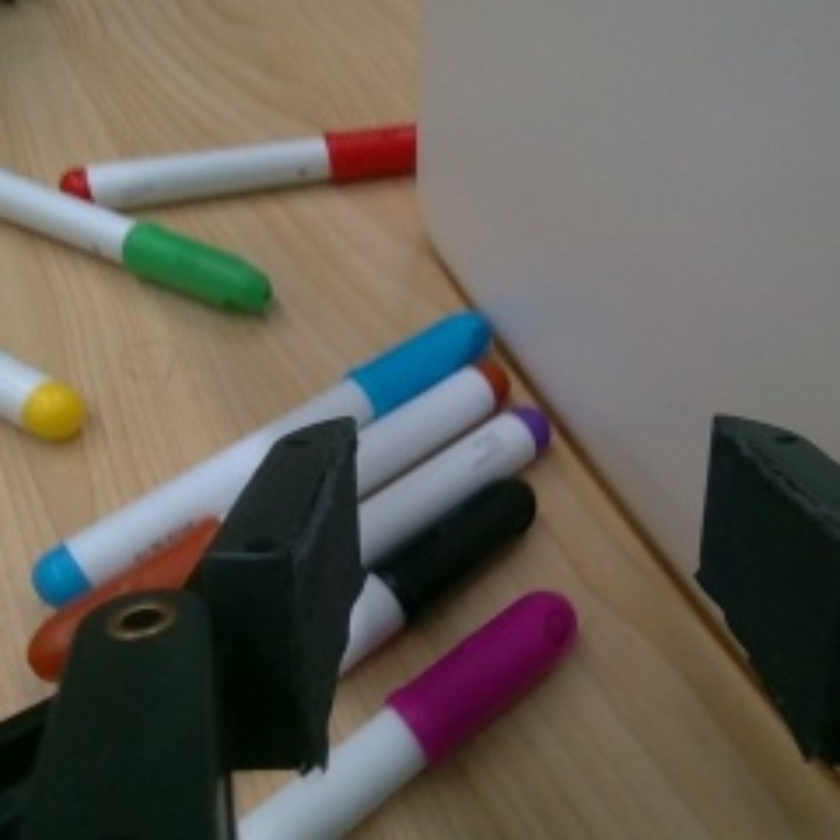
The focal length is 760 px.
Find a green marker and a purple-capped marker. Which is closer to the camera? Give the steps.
Green marker: at (173, 260), depth ≈ 22.9 cm
Purple-capped marker: at (491, 670), depth ≈ 16.4 cm
Depths: 16.4 < 22.9
Answer: purple-capped marker
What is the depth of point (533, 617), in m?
0.171
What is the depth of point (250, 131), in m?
0.298
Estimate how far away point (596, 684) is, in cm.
17.9
